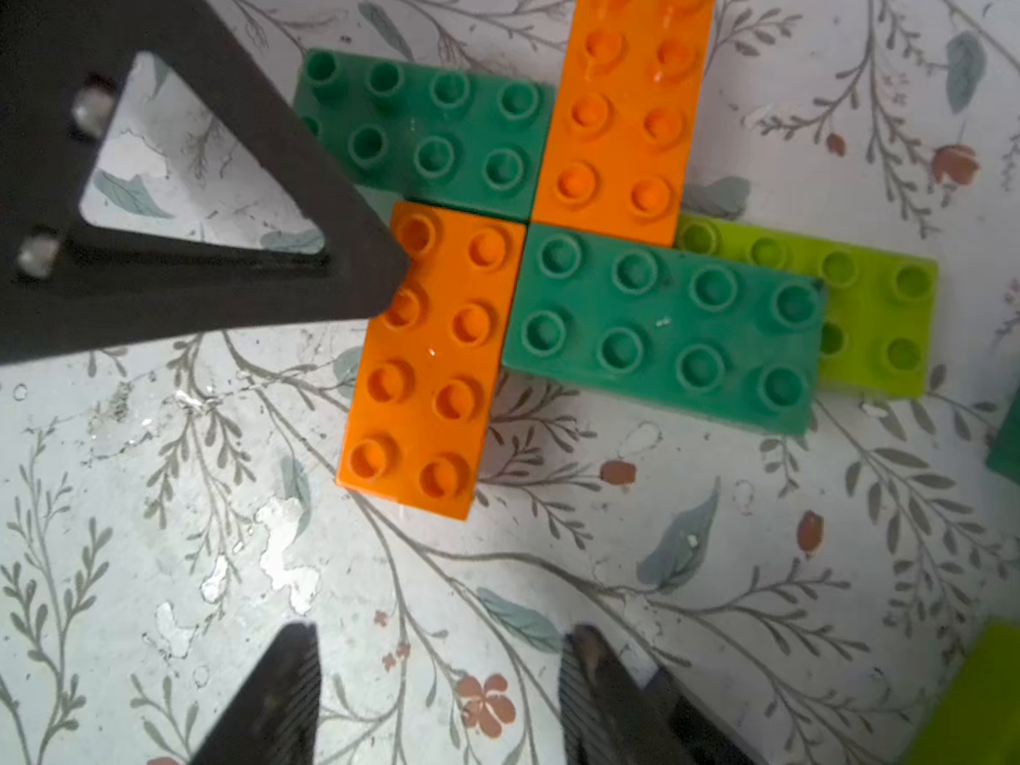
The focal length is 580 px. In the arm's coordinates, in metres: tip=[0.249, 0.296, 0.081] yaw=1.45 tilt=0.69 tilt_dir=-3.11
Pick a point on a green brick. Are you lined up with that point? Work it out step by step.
Green brick: at (677, 330)
Spot straight below the gripper: (472, 586)
Offset right in the image ≈ 0.049 m
Offset up in the image ≈ 0.058 m
Image right, in the arm's axes = (cos(yaw), sin(yaw)) = (cos(1.45), sin(1.45)) = (0.121, 0.993)
Image up, in the arm's axes = (-sin(yaw), cos(yaw)) = (-0.993, 0.121)
Move = offset right × image right + offset up × image up = 0.049 × (0.121, 0.993) + 0.058 × (-0.993, 0.121) = (-0.052, 0.056) m
Target = tip + move = (0.249, 0.296) + (-0.052, 0.056) = (0.197, 0.352) m
Distance to move = √((-0.052)² + 0.056²) = 0.076 m
Lined up (within 0.02 m)? 0.076 ≥ 0.02, so no
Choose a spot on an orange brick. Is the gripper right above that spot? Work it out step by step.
Orange brick: at (631, 80)
Spot straight below the gripper: (472, 586)
Offset right in the image ≈ 0.042 m
Offset up in the image ≈ 0.116 m
Image right, in the arm's axes = (cos(yaw), sin(yaw)) = (cos(1.45), sin(1.45)) = (0.121, 0.993)
Image up, in the arm's axes = (-sin(yaw), cos(yaw)) = (-0.993, 0.121)
Move = offset right × image right + offset up × image up = 0.042 × (0.121, 0.993) + 0.116 × (-0.993, 0.121) = (-0.110, 0.056) m
Target = tip + move = (0.249, 0.296) + (-0.110, 0.056) = (0.139, 0.352) m
Distance to move = √((-0.110)² + 0.056²) = 0.123 m
Lined up (within 0.02 m)? 0.123 ≥ 0.02, so no
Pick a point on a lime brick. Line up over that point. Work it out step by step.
Lime brick: at (883, 288)
Spot straight below the gripper: (472, 586)
Offset right in the image ≈ 0.103 m
Offset up in the image ≈ 0.070 m
Image right, in the arm's axes = (cos(yaw), sin(yaw)) = (cos(1.45), sin(1.45)) = (0.121, 0.993)
Image up, in the arm's axes = (-sin(yaw), cos(yaw)) = (-0.993, 0.121)
Move = offset right × image right + offset up × image up = 0.103 × (0.121, 0.993) + 0.070 × (-0.993, 0.121) = (-0.057, 0.111) m
Target = tip + move = (0.249, 0.296) + (-0.057, 0.111) = (0.192, 0.407) m
Distance to move = √((-0.057)² + 0.111²) = 0.125 m
Lined up to begin with (within 0.02 m)? 0.125 ≥ 0.02, so no
